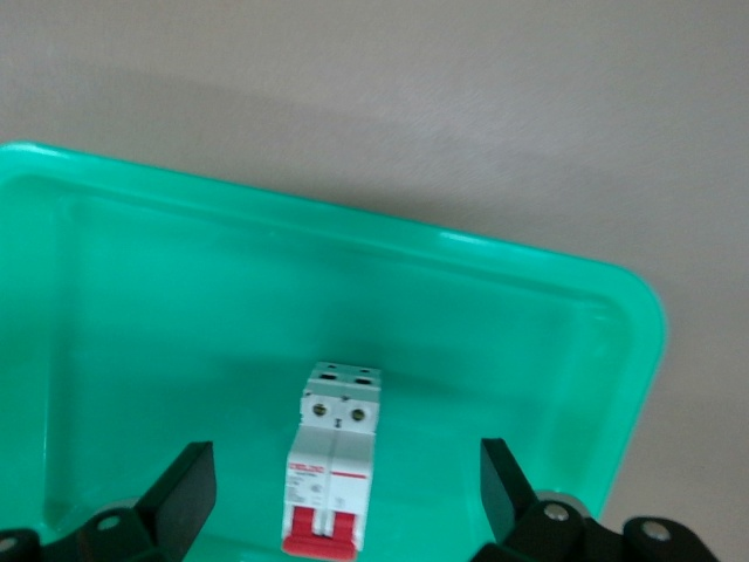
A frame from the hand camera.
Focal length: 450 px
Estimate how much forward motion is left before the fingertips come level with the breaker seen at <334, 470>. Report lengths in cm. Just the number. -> 2.0
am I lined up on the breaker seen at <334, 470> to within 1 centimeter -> no
